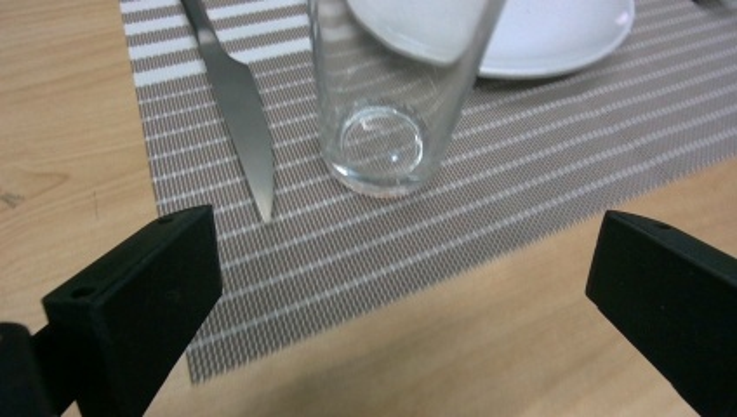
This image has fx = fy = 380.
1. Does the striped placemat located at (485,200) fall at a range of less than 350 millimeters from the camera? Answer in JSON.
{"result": true}
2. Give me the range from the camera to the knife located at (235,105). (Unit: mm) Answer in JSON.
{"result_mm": 189}
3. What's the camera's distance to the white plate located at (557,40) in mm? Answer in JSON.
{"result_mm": 225}
